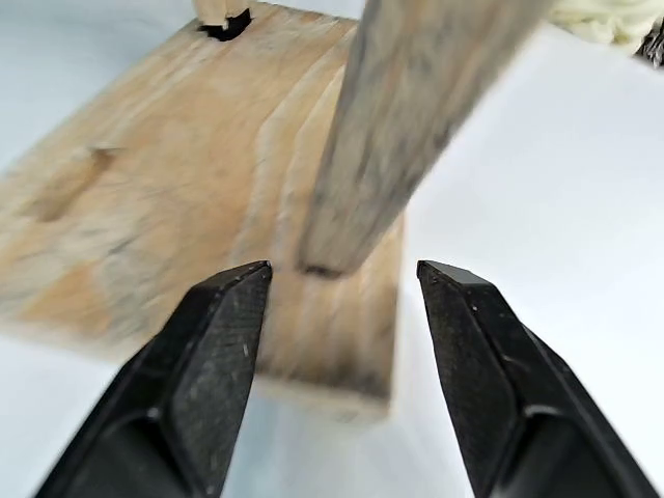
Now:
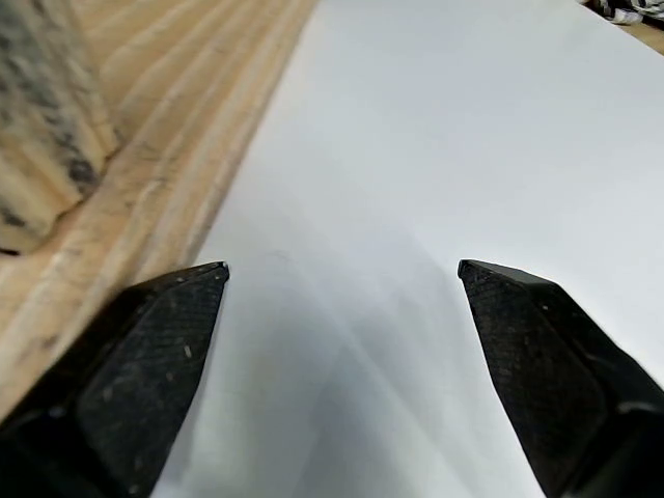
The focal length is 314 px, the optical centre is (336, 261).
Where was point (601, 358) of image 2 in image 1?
on the gripper
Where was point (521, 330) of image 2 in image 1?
on the gripper
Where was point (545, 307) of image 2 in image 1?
on the gripper
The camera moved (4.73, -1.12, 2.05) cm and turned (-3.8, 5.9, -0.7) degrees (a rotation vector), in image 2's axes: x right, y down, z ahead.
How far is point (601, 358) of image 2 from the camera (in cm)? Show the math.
Same point in image 1: it moves with the camera, so can't triangulate
Depth by eye ≈ 5.3 cm
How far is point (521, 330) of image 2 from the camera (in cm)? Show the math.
Same point in image 1: it moves with the camera, so can't triangulate
Depth by eye ≈ 6.9 cm
